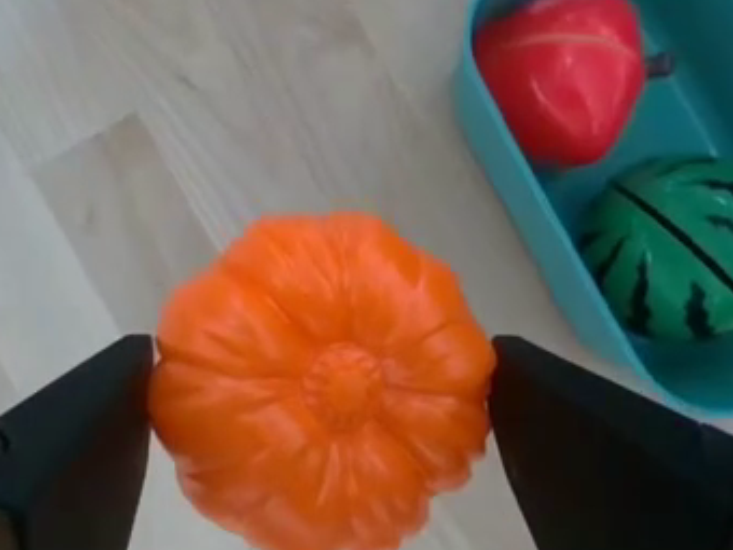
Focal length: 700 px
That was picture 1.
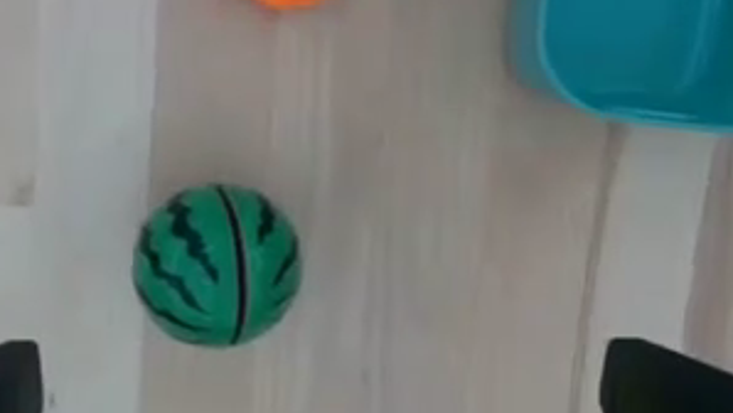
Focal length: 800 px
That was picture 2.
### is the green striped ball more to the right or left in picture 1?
Right.

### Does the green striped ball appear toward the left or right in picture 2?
Left.

